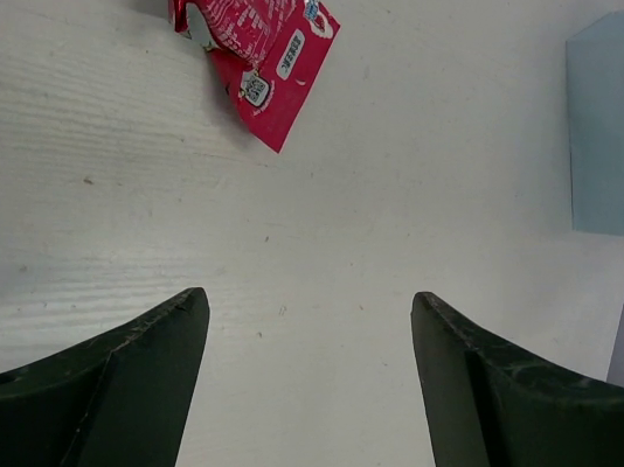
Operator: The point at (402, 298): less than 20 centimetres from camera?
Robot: Nope.
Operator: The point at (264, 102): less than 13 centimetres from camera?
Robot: Nope.
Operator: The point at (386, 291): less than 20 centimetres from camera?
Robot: Nope.
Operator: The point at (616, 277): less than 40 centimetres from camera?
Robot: Nope.
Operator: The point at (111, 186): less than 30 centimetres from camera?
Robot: Yep.
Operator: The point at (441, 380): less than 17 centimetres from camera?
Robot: Yep.
